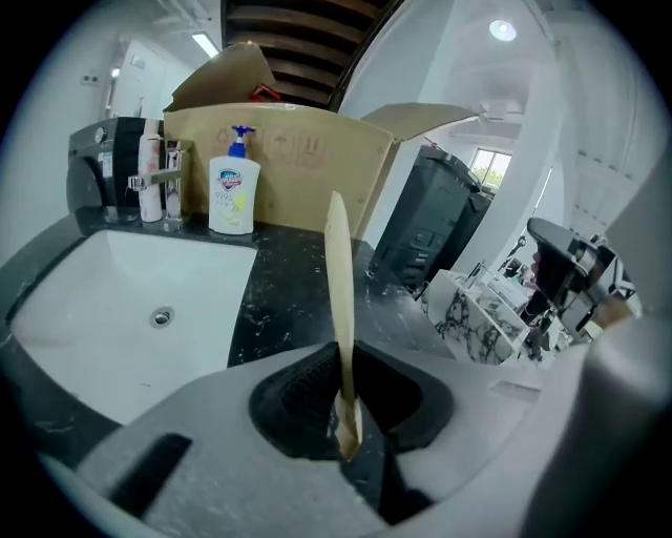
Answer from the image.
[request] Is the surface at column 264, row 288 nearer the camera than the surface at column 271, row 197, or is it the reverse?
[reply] the surface at column 264, row 288
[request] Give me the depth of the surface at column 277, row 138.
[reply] 242 mm
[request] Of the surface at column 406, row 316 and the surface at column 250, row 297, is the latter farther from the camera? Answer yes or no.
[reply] no
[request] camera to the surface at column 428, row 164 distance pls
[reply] 681 mm
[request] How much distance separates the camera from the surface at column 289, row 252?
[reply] 293 mm
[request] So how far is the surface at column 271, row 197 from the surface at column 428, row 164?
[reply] 810 mm
